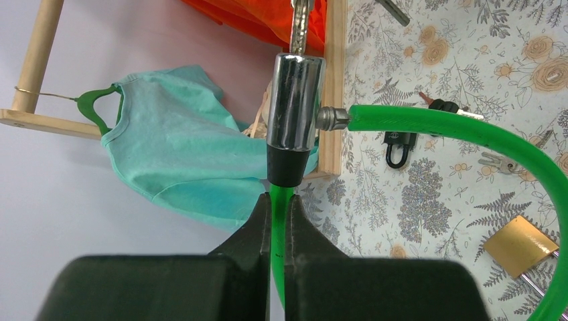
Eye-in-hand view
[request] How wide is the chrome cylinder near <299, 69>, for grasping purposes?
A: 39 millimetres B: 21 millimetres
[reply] B: 21 millimetres
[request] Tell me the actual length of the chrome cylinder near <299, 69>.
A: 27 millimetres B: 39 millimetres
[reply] B: 39 millimetres
